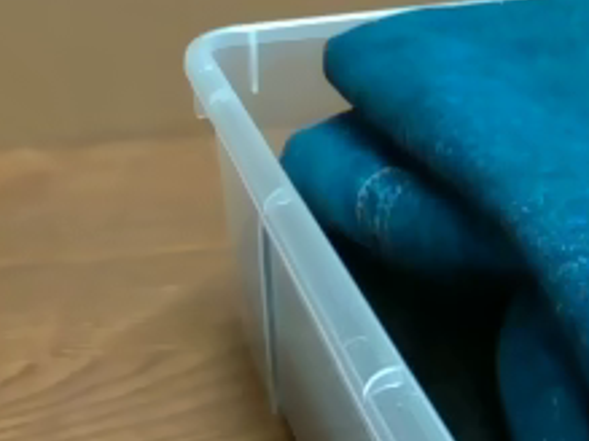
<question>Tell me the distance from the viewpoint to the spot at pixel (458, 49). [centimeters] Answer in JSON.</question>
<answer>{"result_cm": 30.8}</answer>
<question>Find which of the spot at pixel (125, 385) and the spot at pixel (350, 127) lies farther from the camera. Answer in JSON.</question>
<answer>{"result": "spot at pixel (125, 385)"}</answer>
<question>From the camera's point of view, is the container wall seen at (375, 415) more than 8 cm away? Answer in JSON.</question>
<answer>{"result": true}</answer>
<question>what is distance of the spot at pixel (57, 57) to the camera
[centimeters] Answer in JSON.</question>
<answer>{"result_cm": 57.7}</answer>
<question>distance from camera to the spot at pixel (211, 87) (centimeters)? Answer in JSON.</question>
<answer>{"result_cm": 31.4}</answer>
